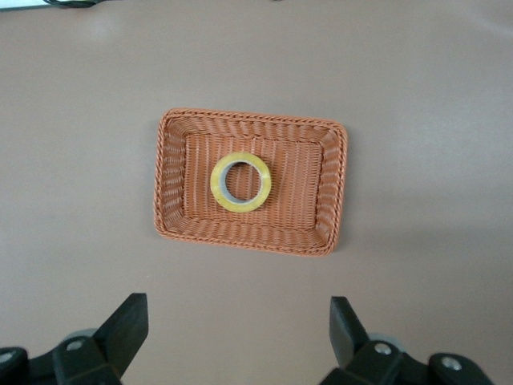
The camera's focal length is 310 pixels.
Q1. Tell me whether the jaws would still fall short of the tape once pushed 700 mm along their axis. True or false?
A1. False.

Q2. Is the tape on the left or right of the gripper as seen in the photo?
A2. Left.

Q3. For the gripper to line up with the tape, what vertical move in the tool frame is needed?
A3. Up 48 mm.

